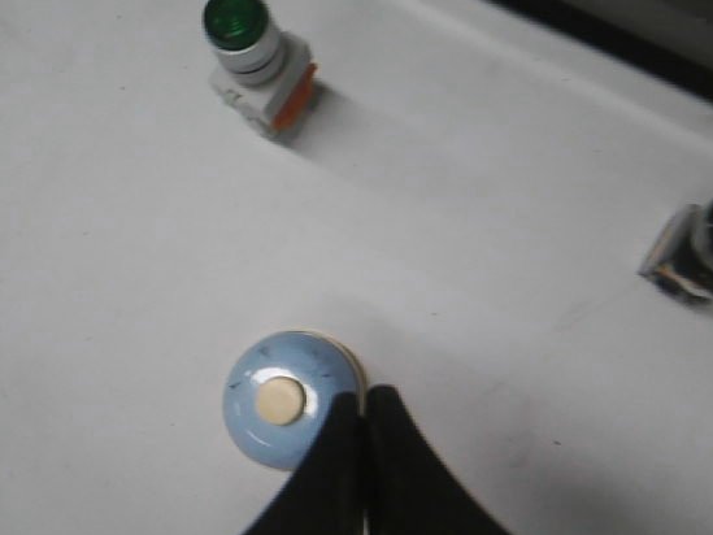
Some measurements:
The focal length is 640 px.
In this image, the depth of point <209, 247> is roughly 313 millimeters.
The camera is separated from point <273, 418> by 255 millimeters.
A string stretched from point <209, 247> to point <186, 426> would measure 85 millimeters.
